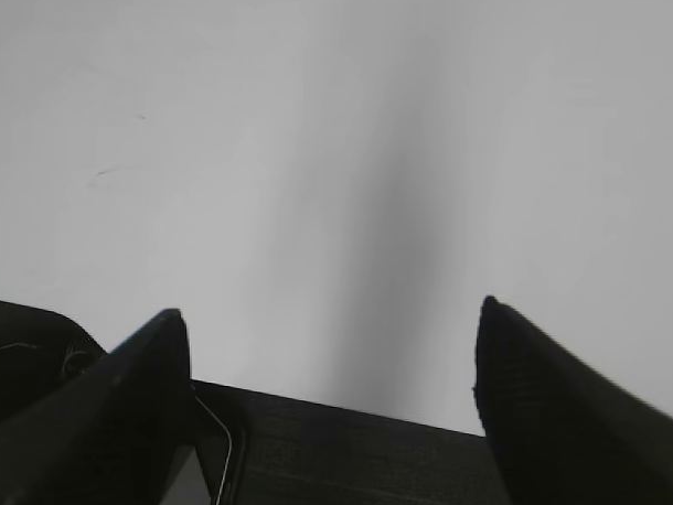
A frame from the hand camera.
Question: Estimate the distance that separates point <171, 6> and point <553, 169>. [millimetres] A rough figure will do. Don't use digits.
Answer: two hundred ninety millimetres

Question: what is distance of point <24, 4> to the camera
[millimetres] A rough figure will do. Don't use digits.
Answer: three hundred sixty-four millimetres

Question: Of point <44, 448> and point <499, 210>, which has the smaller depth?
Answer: point <44, 448>

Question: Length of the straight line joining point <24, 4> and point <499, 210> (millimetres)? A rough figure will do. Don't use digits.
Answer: three hundred fifty-two millimetres

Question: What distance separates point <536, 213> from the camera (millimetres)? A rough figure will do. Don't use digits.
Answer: three hundred seventy-seven millimetres

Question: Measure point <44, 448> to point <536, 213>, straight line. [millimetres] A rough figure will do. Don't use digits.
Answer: three hundred fifty-seven millimetres

